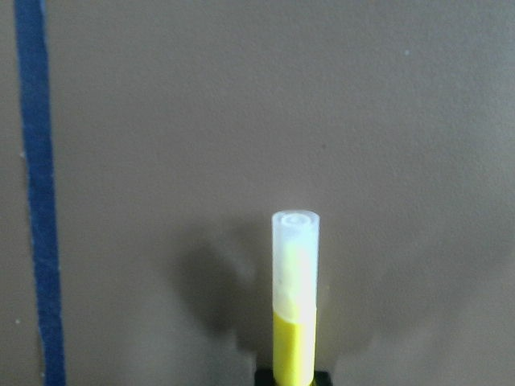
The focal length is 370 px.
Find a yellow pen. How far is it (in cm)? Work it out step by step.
Position in the image: (294, 227)
Opposite edges: (273, 298), (315, 298)
Span in the image = 315 − 273 = 42 px
Real span ≈ 1.5 cm
Depth = focal length × real span / span in the image = 370 × 1.5 / 42 = 13.2 cm
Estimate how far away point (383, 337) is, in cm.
14.9
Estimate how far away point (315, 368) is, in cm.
15.3
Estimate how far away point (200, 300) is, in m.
0.14
